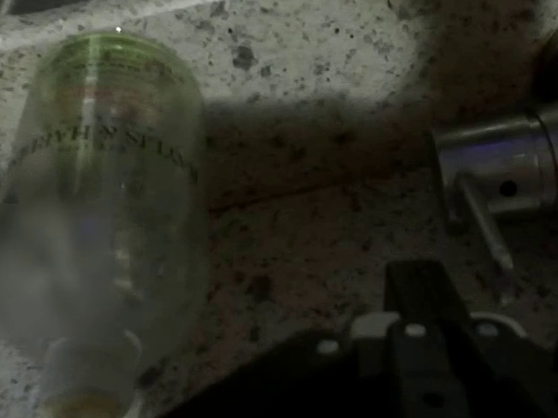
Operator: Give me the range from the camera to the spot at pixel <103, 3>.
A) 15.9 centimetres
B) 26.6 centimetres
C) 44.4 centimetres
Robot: B)
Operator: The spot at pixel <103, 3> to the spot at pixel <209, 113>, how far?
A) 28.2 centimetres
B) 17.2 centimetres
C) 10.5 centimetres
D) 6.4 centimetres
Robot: D)
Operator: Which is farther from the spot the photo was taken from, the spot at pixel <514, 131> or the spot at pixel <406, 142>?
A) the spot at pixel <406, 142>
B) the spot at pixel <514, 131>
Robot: A)
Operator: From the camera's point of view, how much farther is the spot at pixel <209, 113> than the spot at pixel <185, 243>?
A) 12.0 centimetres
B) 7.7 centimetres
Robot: B)
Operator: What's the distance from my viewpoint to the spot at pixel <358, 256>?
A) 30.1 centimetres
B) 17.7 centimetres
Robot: A)
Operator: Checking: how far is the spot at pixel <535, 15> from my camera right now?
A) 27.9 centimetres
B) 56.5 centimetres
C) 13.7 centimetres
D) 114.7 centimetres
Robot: A)
